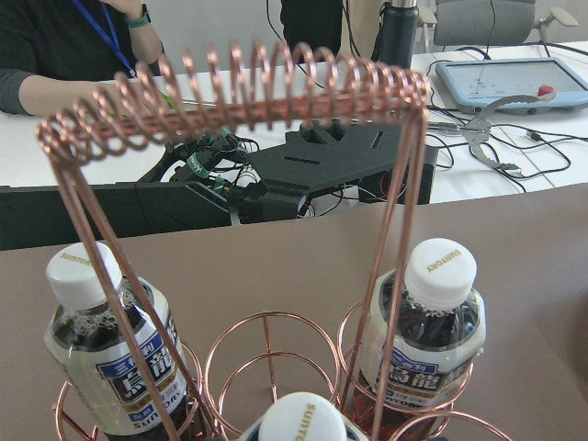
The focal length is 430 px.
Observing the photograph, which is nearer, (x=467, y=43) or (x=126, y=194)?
(x=126, y=194)

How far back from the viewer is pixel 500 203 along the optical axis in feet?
1.790

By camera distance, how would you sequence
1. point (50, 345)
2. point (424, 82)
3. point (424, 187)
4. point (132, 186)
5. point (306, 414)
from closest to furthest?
point (424, 82) < point (306, 414) < point (50, 345) < point (132, 186) < point (424, 187)

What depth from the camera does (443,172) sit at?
30.28 inches

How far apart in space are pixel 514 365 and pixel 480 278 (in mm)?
100

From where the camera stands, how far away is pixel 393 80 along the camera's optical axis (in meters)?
0.104

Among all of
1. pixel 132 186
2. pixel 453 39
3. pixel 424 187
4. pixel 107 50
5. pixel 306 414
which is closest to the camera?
pixel 306 414

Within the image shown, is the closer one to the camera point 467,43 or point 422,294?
point 422,294

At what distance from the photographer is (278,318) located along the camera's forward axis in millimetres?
431

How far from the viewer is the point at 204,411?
0.256m

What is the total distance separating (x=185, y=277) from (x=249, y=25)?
84.26 inches

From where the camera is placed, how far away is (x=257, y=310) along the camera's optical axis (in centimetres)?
43.9

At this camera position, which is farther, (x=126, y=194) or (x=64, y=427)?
(x=126, y=194)

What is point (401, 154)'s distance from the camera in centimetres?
12.8

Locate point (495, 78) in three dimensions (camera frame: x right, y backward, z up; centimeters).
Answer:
(45.7, -96.9, 32.8)

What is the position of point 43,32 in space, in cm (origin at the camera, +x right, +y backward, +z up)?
(-59.8, -101.4, 45.4)

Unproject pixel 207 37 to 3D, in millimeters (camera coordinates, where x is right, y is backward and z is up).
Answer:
(-470, -2302, 1002)

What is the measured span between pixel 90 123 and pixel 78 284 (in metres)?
0.122

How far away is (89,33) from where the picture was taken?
112.3 centimetres

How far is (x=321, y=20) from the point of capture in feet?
4.185

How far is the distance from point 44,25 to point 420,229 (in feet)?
3.332

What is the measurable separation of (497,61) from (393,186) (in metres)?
1.078

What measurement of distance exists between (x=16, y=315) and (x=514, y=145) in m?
0.843
